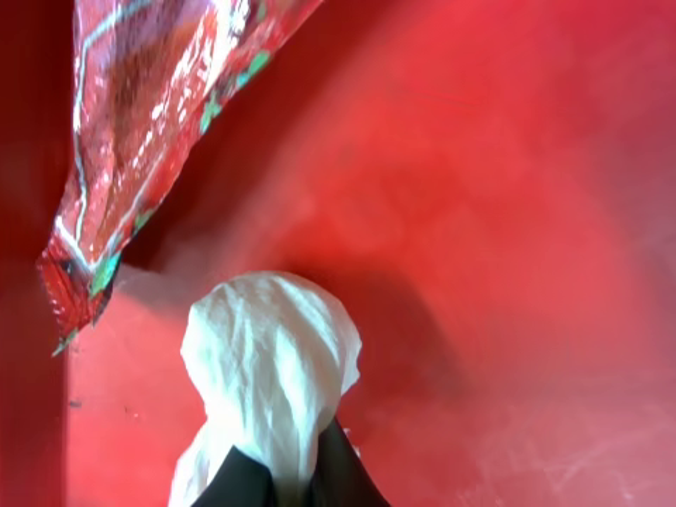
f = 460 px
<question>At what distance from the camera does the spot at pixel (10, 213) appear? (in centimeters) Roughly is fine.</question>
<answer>9 cm</answer>
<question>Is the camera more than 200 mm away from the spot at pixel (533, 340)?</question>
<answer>no</answer>
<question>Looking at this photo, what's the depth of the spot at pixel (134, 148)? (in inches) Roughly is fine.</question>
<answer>3 in</answer>
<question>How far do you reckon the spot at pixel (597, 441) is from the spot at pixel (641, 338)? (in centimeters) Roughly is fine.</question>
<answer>3 cm</answer>
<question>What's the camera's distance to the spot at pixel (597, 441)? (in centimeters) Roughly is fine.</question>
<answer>11 cm</answer>
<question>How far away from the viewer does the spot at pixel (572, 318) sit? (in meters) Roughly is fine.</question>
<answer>0.10 m</answer>
